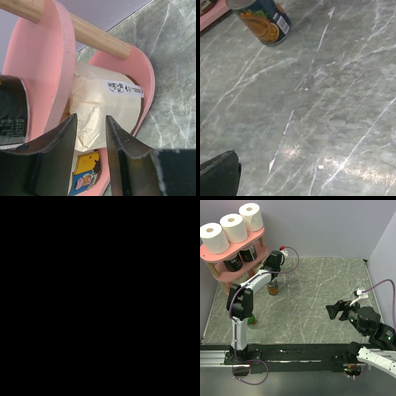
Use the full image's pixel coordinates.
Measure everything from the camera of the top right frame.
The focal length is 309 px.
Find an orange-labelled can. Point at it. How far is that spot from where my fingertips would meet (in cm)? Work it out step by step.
Where the fingertips would meet: at (322, 159), depth ≈ 14.9 cm
Orange-labelled can: at (258, 9), depth ≈ 51.8 cm
Forward = object depth - fingertip depth = 51.8 - 14.9 = 36.9 cm
Right of the fingertips ≈ -12.1 cm
Down from the fingertips ≈ -20.8 cm
Total distance = √(forward² + right² + down²) = √(36.9² + (-12.1)² + (-20.8)²) = 44.1 cm
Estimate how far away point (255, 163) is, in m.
0.511
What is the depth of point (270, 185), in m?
0.486
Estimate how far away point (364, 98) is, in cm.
48.6
